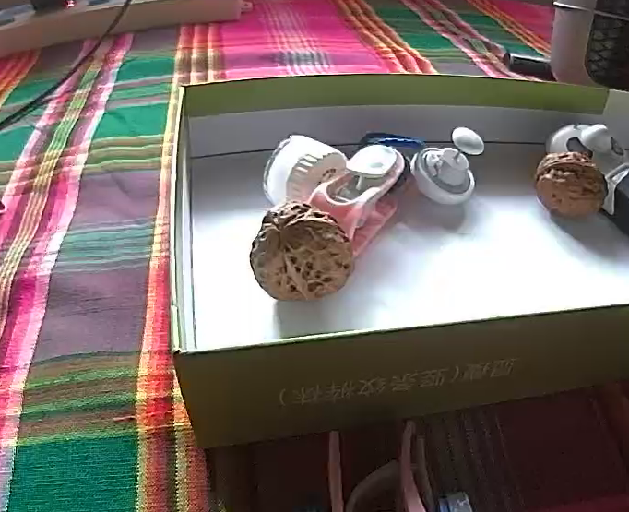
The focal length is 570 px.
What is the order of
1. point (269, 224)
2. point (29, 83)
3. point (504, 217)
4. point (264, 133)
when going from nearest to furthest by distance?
point (269, 224) < point (504, 217) < point (264, 133) < point (29, 83)

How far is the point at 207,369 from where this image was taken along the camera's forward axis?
0.12m

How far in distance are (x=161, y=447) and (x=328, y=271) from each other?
66mm

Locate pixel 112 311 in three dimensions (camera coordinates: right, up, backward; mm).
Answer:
(-64, -16, -173)

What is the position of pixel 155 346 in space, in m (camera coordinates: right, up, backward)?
(-0.047, -0.025, -0.161)

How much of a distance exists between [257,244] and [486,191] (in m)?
0.11

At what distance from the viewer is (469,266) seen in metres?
0.19

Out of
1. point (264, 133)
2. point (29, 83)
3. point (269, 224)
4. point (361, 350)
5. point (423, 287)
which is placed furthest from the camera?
point (29, 83)

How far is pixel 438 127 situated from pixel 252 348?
174 millimetres

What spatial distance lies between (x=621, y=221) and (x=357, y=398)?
0.499 feet

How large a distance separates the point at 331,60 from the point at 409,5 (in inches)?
7.55

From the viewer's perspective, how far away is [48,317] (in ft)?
0.56

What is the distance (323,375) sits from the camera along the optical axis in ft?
0.40

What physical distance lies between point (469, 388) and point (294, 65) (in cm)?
25.3

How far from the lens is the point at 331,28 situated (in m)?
0.41

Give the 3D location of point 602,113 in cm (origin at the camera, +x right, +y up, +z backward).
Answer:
(14.3, 7.9, -25.9)

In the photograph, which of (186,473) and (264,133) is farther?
(264,133)

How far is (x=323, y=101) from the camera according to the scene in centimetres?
23.6

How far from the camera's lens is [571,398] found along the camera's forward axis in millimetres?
147

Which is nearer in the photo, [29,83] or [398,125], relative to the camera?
[398,125]

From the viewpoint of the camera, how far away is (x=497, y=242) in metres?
0.20

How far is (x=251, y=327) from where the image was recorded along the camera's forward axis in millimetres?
165

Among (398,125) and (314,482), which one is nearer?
(314,482)
